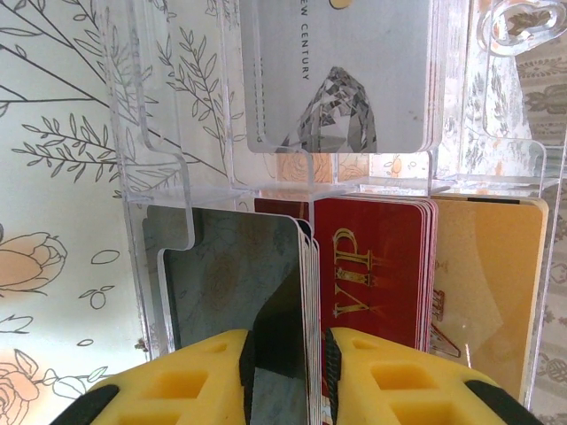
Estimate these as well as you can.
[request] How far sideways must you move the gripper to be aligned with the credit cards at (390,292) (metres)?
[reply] Approximately 0.026 m to the right.
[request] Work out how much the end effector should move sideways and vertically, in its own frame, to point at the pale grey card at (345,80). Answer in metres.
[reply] It's 0.013 m to the right and 0.065 m up.
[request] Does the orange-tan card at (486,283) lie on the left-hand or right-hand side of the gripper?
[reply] Right, no doubt.
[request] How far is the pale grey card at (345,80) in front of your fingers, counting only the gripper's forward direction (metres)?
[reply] That'd be 0.020 m.
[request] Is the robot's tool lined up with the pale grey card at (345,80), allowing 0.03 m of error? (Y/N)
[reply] N.
